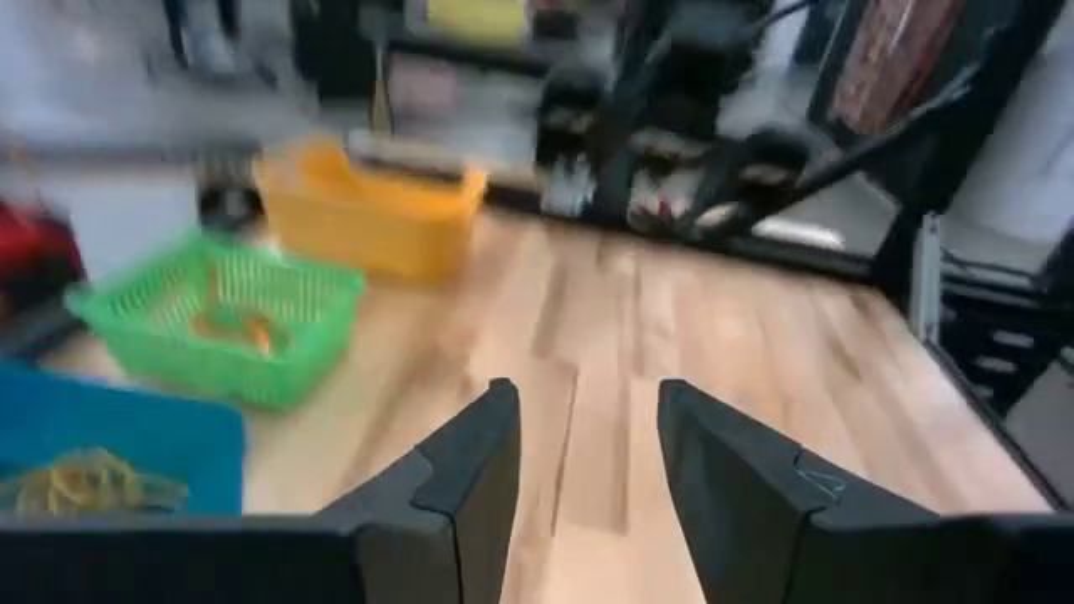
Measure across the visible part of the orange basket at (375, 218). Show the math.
Real span ≈ 19.3 cm
Edge pixels: (257, 185), (470, 230)
Span in pixels = √((470 - 257)² + (230 - 185)²) = 218 px
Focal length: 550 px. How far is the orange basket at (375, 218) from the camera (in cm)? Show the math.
Distance = focal length · real span / span in pixels = 550 · 19.3 / 218 = 48.7 cm
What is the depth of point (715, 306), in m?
0.581
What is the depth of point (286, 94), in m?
3.903
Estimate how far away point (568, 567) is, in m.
0.299
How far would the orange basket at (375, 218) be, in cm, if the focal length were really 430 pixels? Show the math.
Distance = focal length · real span / span in pixels = 430 · 19.3 / 218 = 38.1 cm
